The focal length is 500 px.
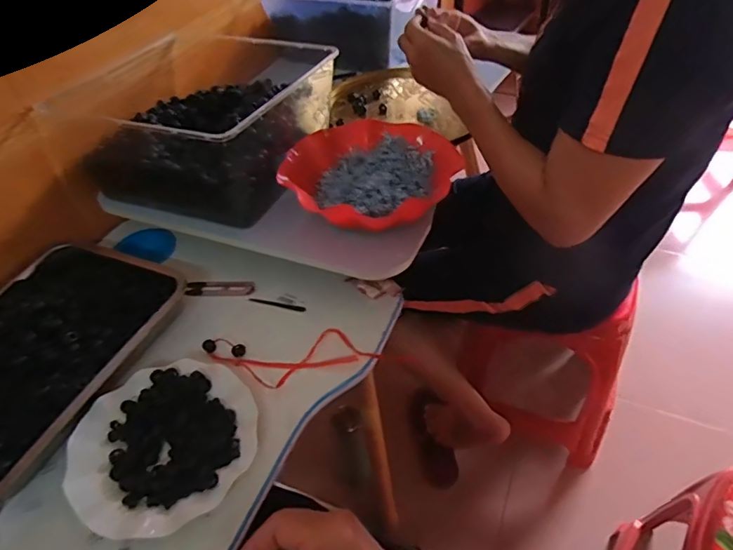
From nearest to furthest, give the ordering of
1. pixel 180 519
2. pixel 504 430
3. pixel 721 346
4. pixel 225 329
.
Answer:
pixel 180 519 → pixel 225 329 → pixel 504 430 → pixel 721 346

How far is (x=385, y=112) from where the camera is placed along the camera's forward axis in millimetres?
879

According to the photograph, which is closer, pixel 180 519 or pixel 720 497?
pixel 180 519

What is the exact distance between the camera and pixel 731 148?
173.2 cm

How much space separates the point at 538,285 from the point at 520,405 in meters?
0.45

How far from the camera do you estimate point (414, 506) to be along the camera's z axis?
1.05 meters

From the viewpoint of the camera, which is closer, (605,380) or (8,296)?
(8,296)

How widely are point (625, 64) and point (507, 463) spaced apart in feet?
2.98

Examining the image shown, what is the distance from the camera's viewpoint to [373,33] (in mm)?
934

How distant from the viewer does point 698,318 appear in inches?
54.10

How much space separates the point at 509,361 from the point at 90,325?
2.728 ft

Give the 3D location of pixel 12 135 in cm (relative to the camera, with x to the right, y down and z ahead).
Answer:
(-44.8, -17.7, 62.8)

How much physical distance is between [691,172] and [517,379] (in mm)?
577

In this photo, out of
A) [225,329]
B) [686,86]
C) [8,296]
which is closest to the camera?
[686,86]

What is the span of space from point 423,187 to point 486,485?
773 millimetres

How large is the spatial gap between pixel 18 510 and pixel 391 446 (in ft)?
2.32

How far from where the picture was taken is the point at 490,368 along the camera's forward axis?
111.3 centimetres

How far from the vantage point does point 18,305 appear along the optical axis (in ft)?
1.88

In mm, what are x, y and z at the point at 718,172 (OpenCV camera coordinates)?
(1288, -376, 1816)

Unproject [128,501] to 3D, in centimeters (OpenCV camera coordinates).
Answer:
(-22.5, 21.4, 47.0)

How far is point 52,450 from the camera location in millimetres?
500

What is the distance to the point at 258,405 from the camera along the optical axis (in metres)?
0.53

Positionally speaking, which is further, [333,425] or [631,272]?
[333,425]
